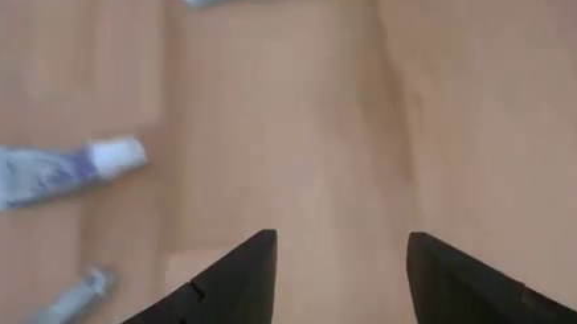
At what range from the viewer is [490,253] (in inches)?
7.74

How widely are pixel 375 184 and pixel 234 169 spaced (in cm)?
7.6

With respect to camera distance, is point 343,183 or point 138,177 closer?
point 343,183

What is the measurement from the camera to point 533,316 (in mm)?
62

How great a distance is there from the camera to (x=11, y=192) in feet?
0.815

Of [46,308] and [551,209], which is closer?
[551,209]

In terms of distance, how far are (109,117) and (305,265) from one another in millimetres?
149

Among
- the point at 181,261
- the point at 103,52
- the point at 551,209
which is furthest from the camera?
the point at 103,52

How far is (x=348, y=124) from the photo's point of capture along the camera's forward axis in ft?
0.765

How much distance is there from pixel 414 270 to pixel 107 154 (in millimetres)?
185

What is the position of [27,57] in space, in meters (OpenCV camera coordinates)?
(-0.172, -0.069, 0.294)

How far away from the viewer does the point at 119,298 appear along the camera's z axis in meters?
0.224

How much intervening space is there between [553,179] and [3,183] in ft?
0.965

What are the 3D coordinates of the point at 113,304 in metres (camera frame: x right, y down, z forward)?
(-0.090, 0.073, 0.223)

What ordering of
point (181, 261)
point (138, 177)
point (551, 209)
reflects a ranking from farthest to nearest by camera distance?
point (138, 177) > point (181, 261) > point (551, 209)

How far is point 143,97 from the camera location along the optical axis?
0.870 feet

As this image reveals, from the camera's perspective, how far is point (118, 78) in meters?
0.273

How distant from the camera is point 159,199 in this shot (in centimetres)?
23.9

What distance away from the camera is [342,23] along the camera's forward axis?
10.11 inches

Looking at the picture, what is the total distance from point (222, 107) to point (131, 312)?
0.120 metres

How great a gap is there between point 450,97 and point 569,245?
9.3 cm

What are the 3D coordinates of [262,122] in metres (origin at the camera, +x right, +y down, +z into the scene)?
(-0.014, -0.022, 0.244)

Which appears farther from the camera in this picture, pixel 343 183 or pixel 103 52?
pixel 103 52
